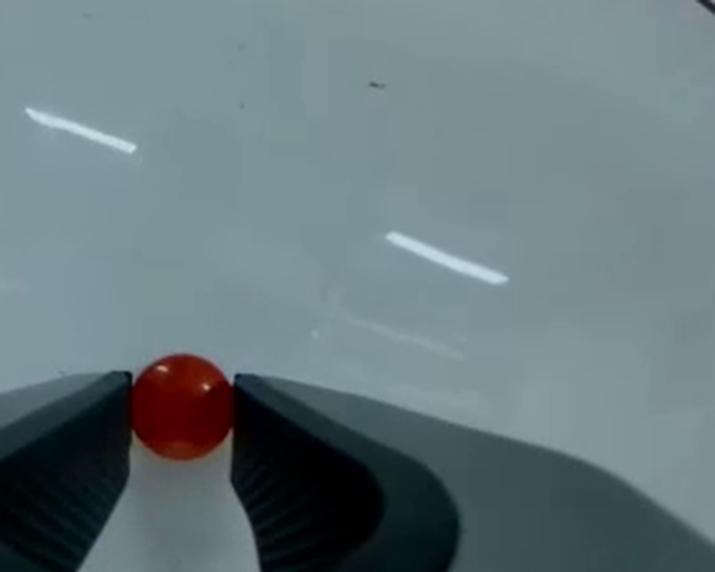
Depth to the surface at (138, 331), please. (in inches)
4.4 in.

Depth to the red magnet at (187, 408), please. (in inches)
4.2 in.

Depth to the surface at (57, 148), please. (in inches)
4.3 in.

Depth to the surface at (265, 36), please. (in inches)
5.8 in.

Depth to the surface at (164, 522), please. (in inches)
4.2 in.

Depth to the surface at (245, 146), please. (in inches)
5.3 in.

